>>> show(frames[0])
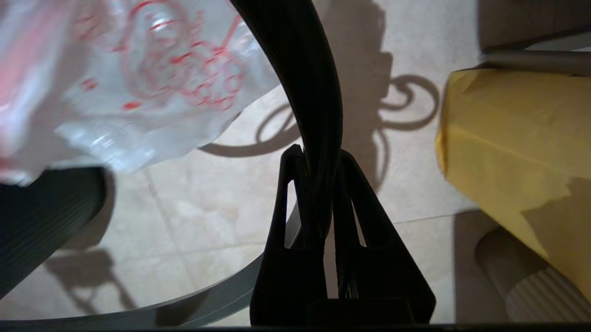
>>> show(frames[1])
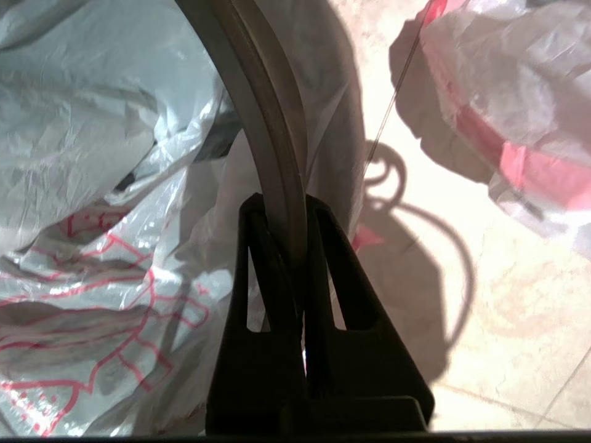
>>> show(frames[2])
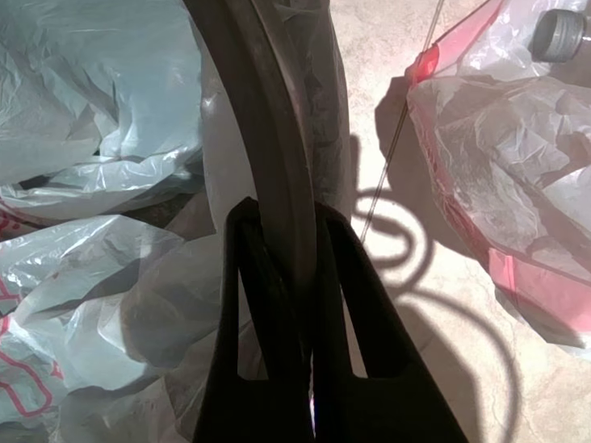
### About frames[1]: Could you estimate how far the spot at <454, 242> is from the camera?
Around 0.414 m.

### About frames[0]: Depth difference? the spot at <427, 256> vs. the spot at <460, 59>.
Around 0.129 m.

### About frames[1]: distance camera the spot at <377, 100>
Around 0.368 m.

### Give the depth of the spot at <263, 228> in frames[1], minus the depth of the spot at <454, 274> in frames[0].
-0.429 m.

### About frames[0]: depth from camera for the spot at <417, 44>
Around 0.380 m.

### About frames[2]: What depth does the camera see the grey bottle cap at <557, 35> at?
Around 0.305 m.

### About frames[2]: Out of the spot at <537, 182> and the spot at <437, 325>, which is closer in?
The spot at <537, 182>.

